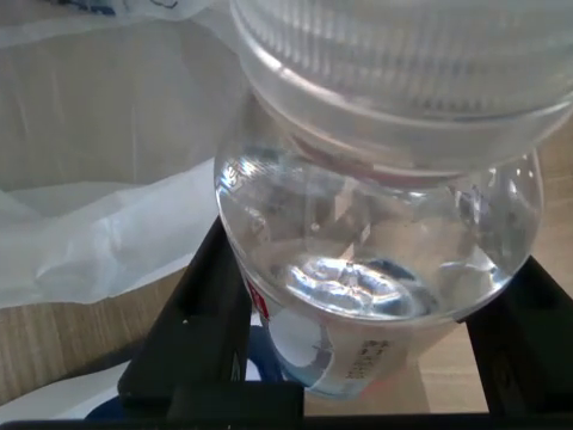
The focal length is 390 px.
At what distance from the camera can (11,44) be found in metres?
0.20

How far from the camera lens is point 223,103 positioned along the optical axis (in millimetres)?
286

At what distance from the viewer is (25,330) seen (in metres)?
0.18

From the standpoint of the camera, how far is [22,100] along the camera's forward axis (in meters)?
0.20

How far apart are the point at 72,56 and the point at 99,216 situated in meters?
0.12

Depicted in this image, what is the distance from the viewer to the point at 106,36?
234 mm

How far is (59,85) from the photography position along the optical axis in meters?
0.21

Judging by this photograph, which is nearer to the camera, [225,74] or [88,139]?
[88,139]

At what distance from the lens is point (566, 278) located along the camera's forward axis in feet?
1.06

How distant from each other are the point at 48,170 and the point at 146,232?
0.265 feet

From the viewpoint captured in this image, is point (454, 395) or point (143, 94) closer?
point (143, 94)

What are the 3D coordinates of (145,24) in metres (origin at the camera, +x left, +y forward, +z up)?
(0.089, 0.250, 0.120)

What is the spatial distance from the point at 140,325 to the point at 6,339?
6.0 centimetres

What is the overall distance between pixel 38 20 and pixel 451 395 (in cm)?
41.4

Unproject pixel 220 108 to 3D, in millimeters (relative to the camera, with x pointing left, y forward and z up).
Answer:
(47, 283, 77)

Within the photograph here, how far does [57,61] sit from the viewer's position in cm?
21.4

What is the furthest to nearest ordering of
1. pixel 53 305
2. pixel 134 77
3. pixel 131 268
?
pixel 134 77, pixel 53 305, pixel 131 268

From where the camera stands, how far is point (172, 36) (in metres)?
0.26

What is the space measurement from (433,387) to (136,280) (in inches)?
12.56

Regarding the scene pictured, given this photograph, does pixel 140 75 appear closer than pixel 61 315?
No

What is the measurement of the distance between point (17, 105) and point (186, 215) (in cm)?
10.7

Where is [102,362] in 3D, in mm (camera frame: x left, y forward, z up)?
(93, 204, -75)

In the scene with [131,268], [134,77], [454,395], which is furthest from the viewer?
[454,395]
